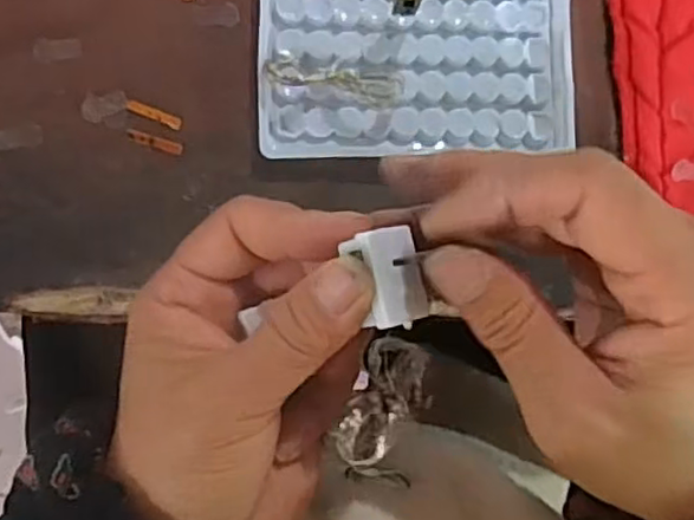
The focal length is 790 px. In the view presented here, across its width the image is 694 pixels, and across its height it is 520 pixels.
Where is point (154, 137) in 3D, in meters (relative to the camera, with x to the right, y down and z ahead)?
(-0.077, -0.049, 0.309)

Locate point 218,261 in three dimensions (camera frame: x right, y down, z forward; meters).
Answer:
(-0.040, 0.000, 0.242)

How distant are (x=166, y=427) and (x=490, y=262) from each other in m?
0.102

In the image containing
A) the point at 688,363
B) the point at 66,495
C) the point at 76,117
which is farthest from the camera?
the point at 76,117

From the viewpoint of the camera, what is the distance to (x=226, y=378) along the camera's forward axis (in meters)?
0.222

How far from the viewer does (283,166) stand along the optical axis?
0.318 metres

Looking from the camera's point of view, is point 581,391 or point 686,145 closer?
point 581,391

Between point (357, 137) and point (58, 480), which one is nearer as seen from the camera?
point (58, 480)

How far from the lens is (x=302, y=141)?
316 millimetres

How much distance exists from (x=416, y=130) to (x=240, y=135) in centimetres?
7.2

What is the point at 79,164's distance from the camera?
305mm

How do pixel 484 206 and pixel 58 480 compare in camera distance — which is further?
pixel 58 480

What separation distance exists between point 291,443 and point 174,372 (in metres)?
0.047

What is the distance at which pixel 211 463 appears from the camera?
0.741ft

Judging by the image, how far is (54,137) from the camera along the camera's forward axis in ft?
0.996

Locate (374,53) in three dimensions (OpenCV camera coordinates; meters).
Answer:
(0.011, -0.086, 0.319)

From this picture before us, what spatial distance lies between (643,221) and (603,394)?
0.045m

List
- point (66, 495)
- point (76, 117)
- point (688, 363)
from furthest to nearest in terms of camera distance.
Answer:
point (76, 117)
point (66, 495)
point (688, 363)

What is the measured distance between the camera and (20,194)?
0.991 feet

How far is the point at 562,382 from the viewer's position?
0.671ft

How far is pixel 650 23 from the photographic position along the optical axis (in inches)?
13.13

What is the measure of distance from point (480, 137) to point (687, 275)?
14.8 centimetres

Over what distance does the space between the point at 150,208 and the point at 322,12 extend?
0.105m
